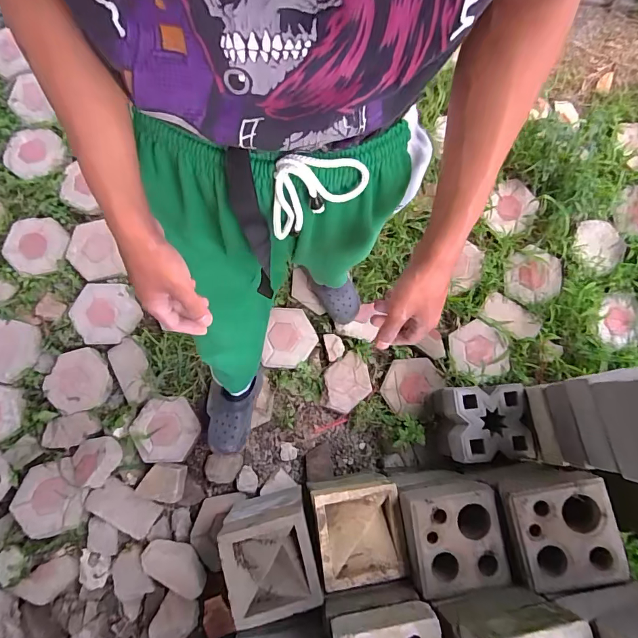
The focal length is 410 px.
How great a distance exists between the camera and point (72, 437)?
4.101 ft

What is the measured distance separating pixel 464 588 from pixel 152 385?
1.000 metres

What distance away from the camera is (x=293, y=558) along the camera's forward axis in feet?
3.019

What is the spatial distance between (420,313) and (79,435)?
1.223 metres

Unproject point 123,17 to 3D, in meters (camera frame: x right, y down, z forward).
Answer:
(-0.131, -0.202, 0.275)

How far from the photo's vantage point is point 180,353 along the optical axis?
1303 millimetres

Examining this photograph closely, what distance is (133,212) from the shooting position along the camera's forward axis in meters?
0.385

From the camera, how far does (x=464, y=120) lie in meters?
0.363

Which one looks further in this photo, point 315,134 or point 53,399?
point 53,399

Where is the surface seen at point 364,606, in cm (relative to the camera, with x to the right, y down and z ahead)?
(9.2, 59.0, 84.2)

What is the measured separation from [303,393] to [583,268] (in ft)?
3.231

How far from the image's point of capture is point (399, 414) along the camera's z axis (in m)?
1.276

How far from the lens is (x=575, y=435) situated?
37.60 inches

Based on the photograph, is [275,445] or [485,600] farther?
[275,445]

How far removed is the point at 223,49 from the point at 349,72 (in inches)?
3.38

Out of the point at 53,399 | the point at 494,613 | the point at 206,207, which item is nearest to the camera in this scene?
the point at 206,207

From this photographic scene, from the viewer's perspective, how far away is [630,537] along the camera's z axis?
3.553ft

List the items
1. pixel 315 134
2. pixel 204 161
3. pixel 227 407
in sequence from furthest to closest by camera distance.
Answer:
pixel 227 407, pixel 204 161, pixel 315 134

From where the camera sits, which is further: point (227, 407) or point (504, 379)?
point (504, 379)

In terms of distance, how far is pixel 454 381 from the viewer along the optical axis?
1.300 metres

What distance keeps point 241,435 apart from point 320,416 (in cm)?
27.8

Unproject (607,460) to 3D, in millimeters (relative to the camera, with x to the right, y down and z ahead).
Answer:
(607, 298, 862)

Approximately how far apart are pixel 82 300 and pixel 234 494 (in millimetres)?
796
